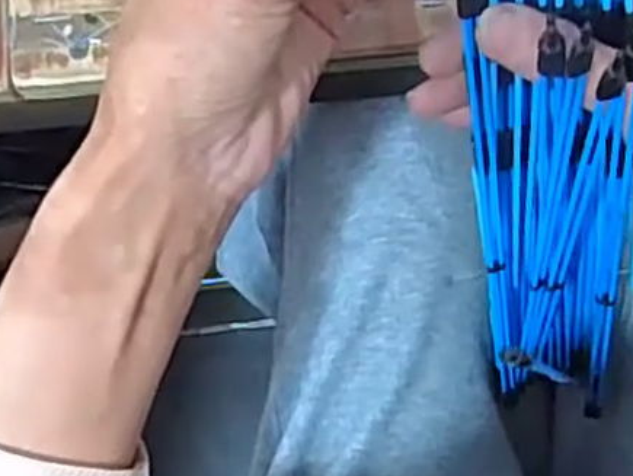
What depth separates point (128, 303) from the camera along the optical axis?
30.0 centimetres

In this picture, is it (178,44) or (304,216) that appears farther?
(304,216)

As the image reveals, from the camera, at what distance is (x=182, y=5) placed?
0.880 ft

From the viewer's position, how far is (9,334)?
0.302 m

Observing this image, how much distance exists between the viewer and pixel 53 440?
0.306 m

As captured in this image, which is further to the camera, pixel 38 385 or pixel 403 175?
pixel 403 175

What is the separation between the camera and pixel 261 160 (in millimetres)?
299

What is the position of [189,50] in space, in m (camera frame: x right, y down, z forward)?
(-0.034, -0.052, 0.269)

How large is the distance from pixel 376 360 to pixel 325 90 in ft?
0.413

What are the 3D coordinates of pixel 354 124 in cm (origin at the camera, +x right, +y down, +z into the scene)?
(1.8, -5.3, 44.0)

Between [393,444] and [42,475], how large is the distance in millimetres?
170

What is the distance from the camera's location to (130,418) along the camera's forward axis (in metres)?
0.321

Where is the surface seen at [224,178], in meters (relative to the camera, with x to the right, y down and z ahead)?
(-0.027, -0.018, 0.293)

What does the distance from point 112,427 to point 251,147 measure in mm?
101

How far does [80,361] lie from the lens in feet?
0.987

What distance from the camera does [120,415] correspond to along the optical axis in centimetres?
31.7

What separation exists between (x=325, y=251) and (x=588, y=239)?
0.420 feet

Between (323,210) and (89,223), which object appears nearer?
(89,223)

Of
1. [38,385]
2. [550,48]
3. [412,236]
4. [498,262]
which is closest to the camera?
[550,48]

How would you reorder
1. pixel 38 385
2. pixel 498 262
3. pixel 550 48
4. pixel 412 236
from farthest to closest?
1. pixel 412 236
2. pixel 498 262
3. pixel 38 385
4. pixel 550 48

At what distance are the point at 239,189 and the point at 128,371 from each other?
0.224 feet

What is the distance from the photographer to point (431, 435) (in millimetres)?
435

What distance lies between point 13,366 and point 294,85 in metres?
0.121
